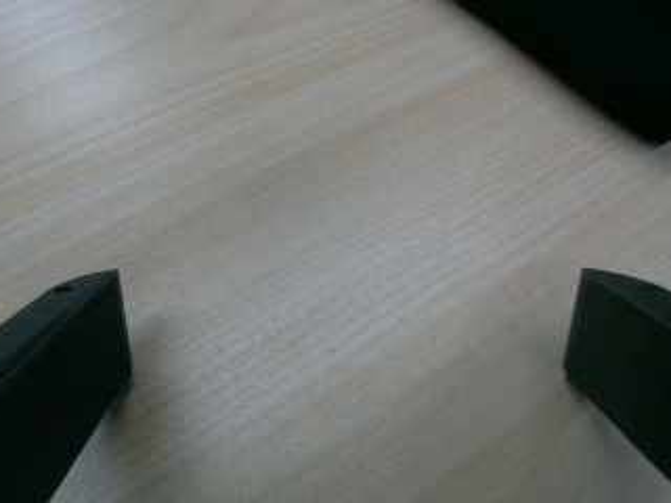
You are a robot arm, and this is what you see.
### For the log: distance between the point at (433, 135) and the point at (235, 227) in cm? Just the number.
6.3

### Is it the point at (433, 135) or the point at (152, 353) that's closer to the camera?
point at (152, 353)

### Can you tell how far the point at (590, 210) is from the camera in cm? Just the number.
12.5

